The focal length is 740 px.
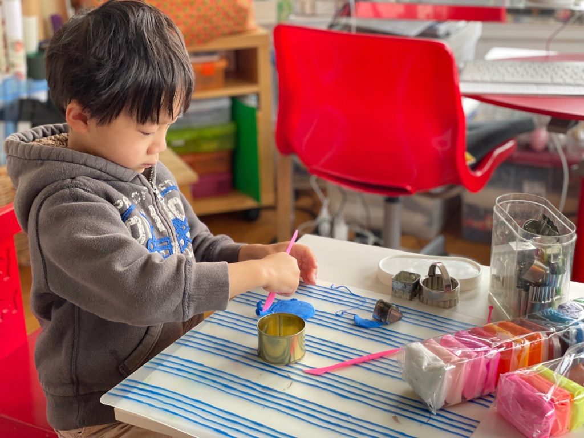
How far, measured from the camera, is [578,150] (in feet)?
7.98

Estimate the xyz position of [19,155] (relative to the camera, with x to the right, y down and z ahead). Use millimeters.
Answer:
(-354, -82, 956)

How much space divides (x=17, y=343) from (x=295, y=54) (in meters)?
0.95

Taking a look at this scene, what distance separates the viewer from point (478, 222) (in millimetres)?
2592

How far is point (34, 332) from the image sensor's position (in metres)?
1.38

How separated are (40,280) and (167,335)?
0.20 meters

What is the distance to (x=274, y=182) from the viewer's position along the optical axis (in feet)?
9.66

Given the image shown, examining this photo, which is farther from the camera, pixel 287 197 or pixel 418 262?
pixel 287 197

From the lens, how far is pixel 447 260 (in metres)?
1.12

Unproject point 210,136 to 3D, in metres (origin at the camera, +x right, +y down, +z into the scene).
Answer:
(-0.29, -0.29, 2.61)

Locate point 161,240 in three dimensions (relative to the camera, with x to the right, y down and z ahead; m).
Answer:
(-0.18, 0.03, 1.03)

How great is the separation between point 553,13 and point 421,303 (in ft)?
4.56

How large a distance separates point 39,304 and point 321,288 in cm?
39

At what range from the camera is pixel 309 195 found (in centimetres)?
299

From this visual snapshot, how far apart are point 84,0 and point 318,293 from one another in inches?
69.8

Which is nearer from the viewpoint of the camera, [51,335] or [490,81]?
[51,335]

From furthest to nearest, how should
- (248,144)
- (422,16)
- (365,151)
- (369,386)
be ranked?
1. (248,144)
2. (422,16)
3. (365,151)
4. (369,386)

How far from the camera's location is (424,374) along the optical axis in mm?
792

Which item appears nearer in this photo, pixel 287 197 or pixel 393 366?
pixel 393 366

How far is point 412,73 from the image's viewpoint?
5.42 ft

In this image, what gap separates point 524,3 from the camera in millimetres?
2127

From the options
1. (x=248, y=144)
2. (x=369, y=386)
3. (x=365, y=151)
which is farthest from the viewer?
(x=248, y=144)

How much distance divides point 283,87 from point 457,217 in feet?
3.73
